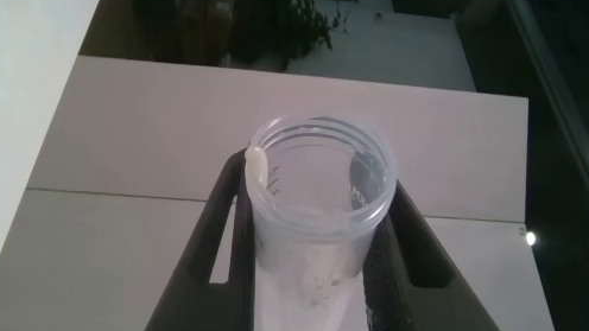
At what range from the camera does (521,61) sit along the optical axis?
11.904 ft

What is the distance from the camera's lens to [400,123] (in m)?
1.255

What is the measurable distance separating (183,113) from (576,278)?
3.261 m

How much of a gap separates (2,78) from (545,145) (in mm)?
3805

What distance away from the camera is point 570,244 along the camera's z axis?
120.49 inches

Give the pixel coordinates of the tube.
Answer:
(310,236)

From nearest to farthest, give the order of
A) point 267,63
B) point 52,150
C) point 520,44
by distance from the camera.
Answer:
point 52,150 < point 520,44 < point 267,63

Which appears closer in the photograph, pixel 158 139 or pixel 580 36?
pixel 158 139

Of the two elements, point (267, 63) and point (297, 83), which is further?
point (267, 63)

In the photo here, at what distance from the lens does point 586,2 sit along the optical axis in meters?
3.294

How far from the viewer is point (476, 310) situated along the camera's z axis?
71 millimetres

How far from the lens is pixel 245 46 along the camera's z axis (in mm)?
4110

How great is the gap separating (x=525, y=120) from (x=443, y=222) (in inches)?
18.50

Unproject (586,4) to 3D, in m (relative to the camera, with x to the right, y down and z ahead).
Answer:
(2.362, -1.310, 3.294)

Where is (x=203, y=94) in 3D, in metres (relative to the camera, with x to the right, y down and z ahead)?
(-0.276, -0.215, 1.161)

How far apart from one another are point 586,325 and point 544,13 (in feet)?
8.804

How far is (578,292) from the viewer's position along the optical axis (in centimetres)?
297.5

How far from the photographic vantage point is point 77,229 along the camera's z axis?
0.974 m
